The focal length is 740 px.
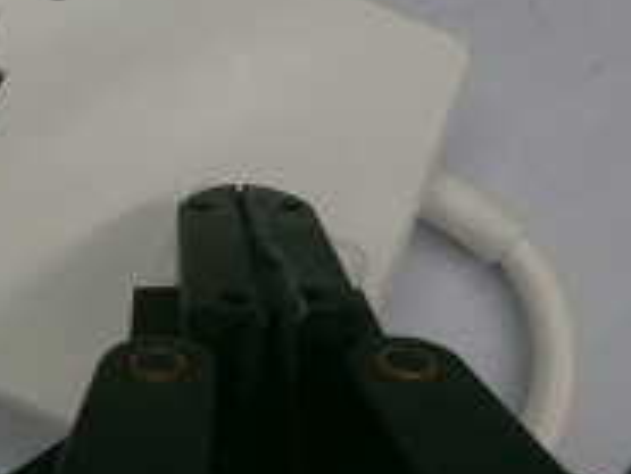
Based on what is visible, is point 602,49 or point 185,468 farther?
point 602,49

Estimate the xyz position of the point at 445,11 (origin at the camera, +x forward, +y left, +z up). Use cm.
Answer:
(16.2, -2.6, 4.7)

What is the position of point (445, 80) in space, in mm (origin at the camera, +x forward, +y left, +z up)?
(129, -21, 26)

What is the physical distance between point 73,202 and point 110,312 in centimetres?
1.8

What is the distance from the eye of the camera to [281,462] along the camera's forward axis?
8.2 centimetres

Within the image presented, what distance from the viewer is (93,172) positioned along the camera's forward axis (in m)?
0.113

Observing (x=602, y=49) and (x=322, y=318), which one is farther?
(x=602, y=49)

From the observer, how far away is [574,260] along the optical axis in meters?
0.151

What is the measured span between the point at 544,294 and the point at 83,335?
3.17 inches

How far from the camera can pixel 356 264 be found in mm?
117

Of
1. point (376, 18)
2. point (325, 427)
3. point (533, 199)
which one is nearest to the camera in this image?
point (325, 427)

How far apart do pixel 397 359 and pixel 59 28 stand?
0.264 ft

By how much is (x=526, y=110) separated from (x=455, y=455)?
0.108 metres

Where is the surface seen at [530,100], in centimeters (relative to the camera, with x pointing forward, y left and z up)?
(16.0, -4.2, 2.8)

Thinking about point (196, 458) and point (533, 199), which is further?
point (533, 199)

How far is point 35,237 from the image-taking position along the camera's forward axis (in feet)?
0.355

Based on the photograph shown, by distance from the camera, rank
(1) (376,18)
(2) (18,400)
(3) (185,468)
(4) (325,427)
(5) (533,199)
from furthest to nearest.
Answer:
(5) (533,199) > (1) (376,18) > (2) (18,400) > (4) (325,427) > (3) (185,468)

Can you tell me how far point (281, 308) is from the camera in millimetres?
82

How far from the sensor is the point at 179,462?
0.059 metres

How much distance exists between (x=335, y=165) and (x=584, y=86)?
69mm

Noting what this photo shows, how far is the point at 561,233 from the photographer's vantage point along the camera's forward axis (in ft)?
0.499

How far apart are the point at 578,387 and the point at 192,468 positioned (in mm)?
102

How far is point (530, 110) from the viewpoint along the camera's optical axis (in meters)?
0.159
